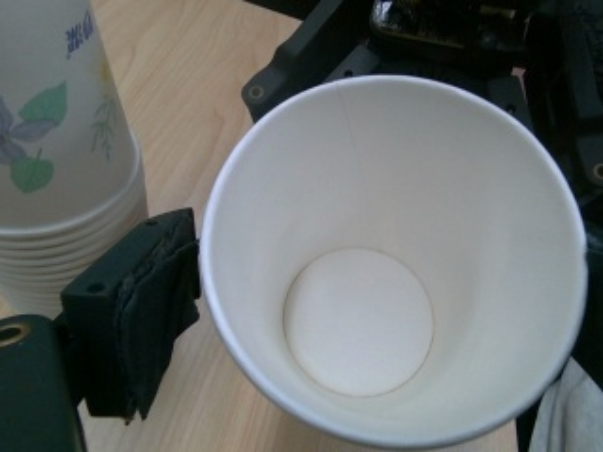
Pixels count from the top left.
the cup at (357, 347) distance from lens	5 inches
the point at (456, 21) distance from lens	5 inches
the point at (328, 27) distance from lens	5 inches
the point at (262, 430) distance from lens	8 inches
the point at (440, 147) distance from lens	4 inches
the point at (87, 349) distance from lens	3 inches
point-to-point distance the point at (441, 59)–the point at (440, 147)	2 inches
